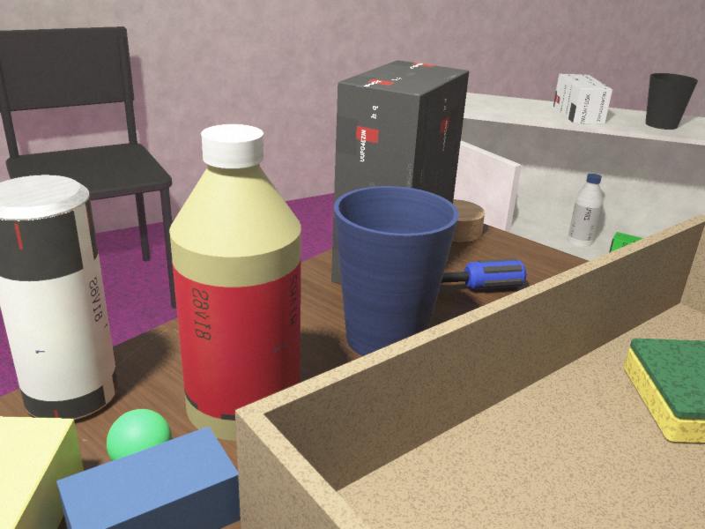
The range from the camera to the ball @ x=137, y=433 is 335 mm.
The straight-line distance between the surface at x=546, y=339 and the can @ x=55, y=298 is 287 mm.
Along the camera's viewing axis, the surface at x=500, y=98 is 1473 mm out.
The estimated distance from the screwdriver @ x=490, y=274 to the surface at x=566, y=264 is 100 mm.
The estimated distance from the block @ x=157, y=488 to the ball @ x=137, y=433 is 41 mm.
